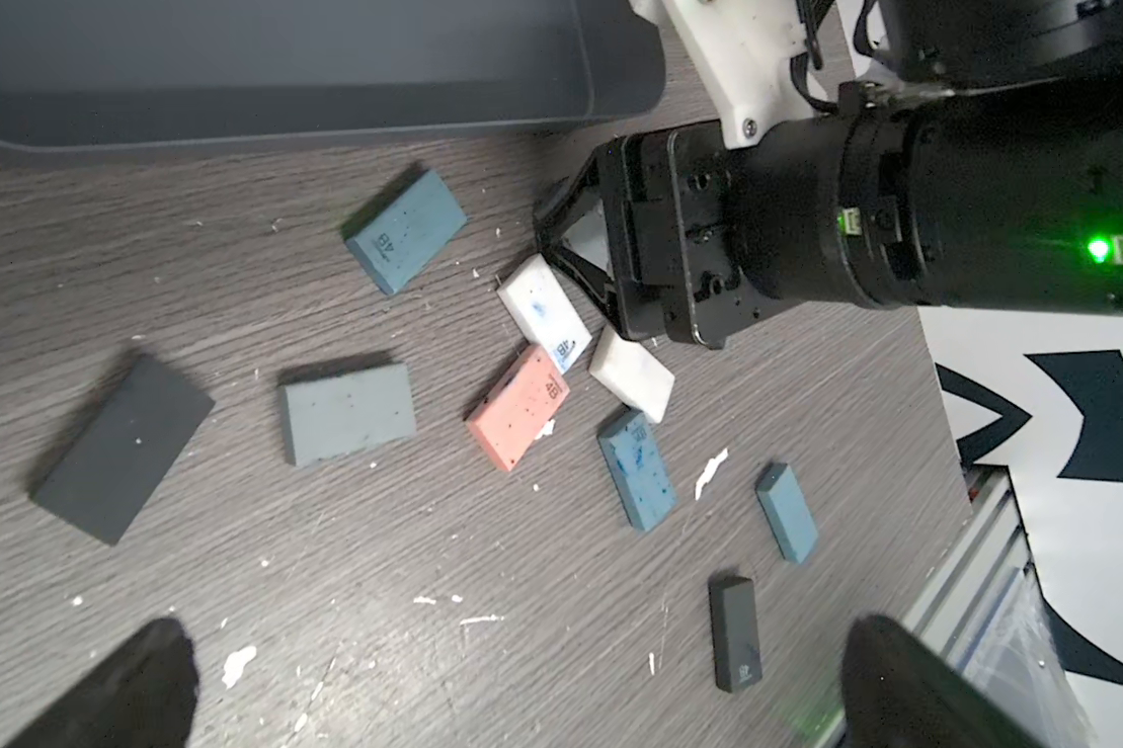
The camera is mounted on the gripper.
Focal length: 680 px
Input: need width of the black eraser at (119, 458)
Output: 2.4 cm
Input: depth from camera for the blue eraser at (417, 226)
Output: 26.0 cm
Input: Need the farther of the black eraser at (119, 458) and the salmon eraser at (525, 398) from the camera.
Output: The salmon eraser
